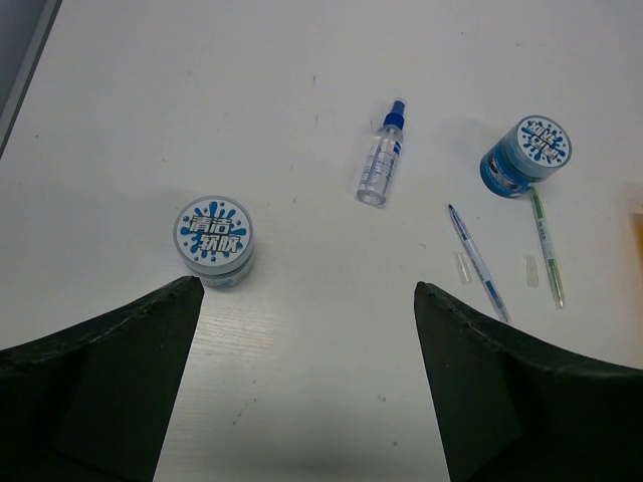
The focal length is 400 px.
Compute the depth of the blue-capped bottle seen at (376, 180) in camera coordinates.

40.4 centimeters.

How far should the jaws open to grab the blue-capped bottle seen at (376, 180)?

3.2 centimeters.

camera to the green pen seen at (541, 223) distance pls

44.6 centimeters.

